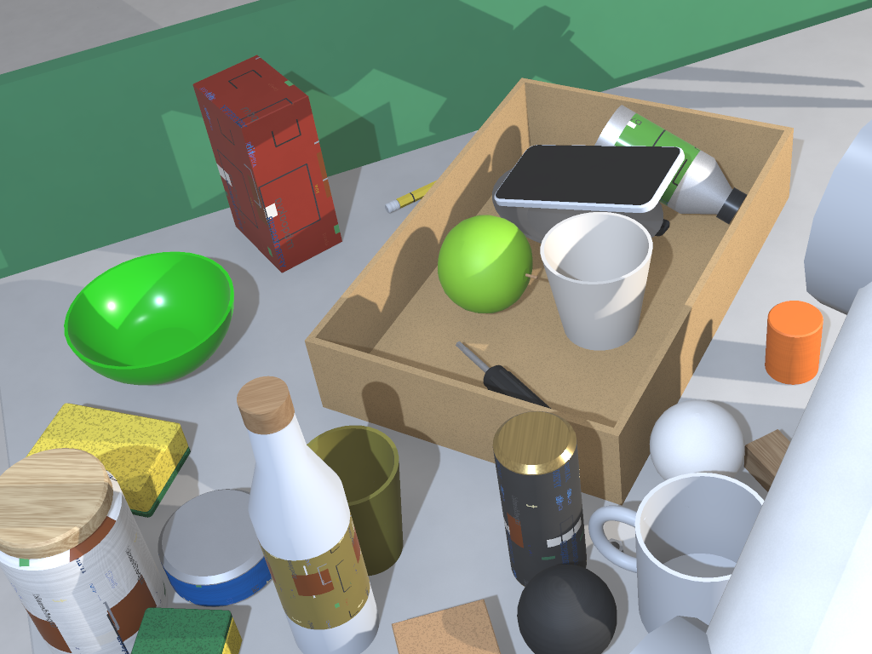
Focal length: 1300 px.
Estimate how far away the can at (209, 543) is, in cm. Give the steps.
Real size ≈ 8.5 cm
Endpoints: (197, 496), (225, 605)
Size in pixels = sqrt((225 - 197)^2 + (605 - 496)^2) = 113 px
Distance from the camera = focal length * real size / size in pixels = 1300 * 8.5 / 113 = 97.8 cm
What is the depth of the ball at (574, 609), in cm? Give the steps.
Real size ≈ 6.2 cm
Endpoints: (518, 609), (616, 609)
Size in pixels = 616 - 518 = 98 px
Distance from the camera = focal length * real size / size in pixels = 1300 * 6.2 / 98 = 82.2 cm
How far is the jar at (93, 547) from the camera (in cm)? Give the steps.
Real size ≈ 8.6 cm
Endpoints: (12, 586), (138, 527)
Size in pixels = sqrt((138 - 12)^2 + (586 - 527)^2) = 139 px
Distance from the camera = focal length * real size / size in pixels = 1300 * 8.6 / 139 = 80.4 cm
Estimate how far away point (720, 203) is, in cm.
112.7
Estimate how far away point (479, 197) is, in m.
1.197
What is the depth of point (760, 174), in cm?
107.5
